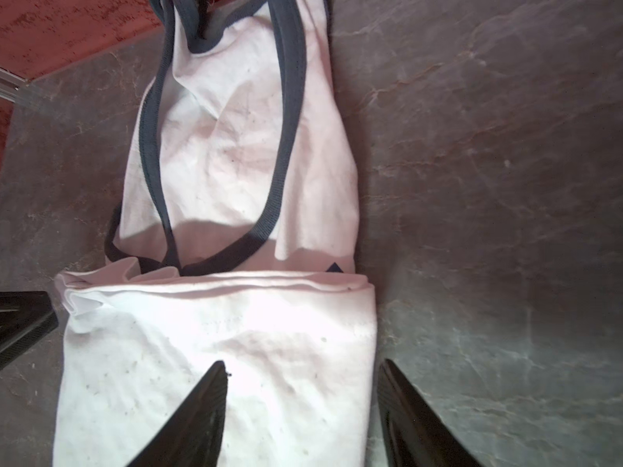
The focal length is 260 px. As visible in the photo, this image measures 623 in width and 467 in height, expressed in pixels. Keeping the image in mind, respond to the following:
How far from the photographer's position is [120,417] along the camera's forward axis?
0.591ft

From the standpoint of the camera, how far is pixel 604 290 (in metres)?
0.120

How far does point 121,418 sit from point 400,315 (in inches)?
7.93

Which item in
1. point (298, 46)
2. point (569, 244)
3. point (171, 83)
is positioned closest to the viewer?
point (569, 244)

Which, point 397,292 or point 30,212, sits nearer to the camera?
point 397,292

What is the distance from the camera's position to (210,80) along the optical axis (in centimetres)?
21.4

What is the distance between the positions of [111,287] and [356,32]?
23.4 centimetres

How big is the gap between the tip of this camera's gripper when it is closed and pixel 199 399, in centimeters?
3.4

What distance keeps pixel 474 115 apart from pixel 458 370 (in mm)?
126

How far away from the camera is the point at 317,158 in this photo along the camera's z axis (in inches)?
6.45

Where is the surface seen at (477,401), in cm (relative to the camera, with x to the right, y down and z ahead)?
(8.0, 7.6, 13.2)

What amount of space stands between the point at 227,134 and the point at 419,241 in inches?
6.25

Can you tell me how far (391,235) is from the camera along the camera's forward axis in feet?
0.512

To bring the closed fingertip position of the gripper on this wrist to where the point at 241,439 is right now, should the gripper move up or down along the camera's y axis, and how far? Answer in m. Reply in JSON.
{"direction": "down", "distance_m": 0.065}

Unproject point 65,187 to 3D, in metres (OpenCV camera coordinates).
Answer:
(-0.311, -0.055, 0.314)

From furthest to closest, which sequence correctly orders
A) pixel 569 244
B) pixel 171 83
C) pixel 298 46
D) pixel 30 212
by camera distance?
pixel 30 212, pixel 171 83, pixel 298 46, pixel 569 244

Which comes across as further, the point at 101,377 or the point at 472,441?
the point at 101,377

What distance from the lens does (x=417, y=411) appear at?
69mm

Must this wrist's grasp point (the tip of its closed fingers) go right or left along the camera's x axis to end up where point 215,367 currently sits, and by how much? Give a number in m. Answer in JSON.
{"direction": "left", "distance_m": 0.026}

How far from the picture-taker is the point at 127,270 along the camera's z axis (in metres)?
0.190

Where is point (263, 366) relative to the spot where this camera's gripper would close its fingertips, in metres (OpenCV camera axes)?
(-0.021, 0.022, 0.054)

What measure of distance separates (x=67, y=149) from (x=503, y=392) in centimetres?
48.5

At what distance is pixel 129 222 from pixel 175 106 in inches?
4.21

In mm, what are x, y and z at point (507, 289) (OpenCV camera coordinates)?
(94, 25, 133)

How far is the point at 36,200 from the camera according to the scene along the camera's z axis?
13.44 inches

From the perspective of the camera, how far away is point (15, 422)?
0.976 ft

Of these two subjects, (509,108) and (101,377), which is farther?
(101,377)
